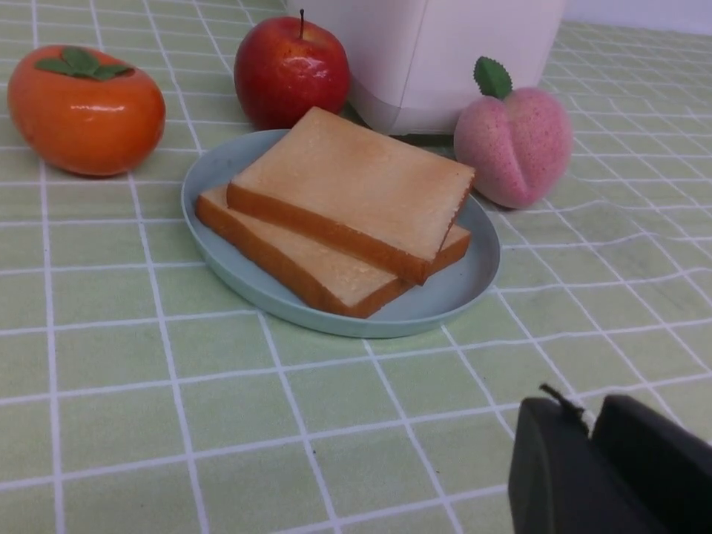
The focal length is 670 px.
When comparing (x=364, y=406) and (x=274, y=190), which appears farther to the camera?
(x=274, y=190)

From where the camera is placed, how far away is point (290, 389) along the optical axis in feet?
0.964

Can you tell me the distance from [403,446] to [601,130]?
0.457 m

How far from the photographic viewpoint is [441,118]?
477 millimetres

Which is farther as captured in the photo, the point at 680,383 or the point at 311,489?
the point at 680,383

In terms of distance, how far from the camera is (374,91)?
0.463m

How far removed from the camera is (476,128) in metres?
0.440

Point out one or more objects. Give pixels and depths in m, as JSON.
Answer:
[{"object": "toasted bread", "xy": [354, 185], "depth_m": 0.371}, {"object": "peach", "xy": [512, 145], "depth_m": 0.428}, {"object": "red apple", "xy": [290, 70], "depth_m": 0.428}, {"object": "orange persimmon", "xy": [87, 107], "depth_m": 0.343}, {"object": "plate", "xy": [479, 279], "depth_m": 0.379}]

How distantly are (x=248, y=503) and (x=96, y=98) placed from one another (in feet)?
0.735

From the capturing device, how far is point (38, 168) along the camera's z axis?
376mm

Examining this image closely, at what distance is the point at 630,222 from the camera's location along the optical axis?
501 mm

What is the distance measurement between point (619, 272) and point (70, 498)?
34.9 centimetres

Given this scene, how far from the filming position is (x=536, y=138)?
43.0 centimetres

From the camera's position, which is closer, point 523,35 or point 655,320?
point 655,320

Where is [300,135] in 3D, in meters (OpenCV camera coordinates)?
(-0.033, -0.078, 0.396)

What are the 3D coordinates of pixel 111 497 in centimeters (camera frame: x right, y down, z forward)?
(-8.7, 8.2, 23.4)

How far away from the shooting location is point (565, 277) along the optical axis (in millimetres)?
421

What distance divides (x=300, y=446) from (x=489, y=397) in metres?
0.099
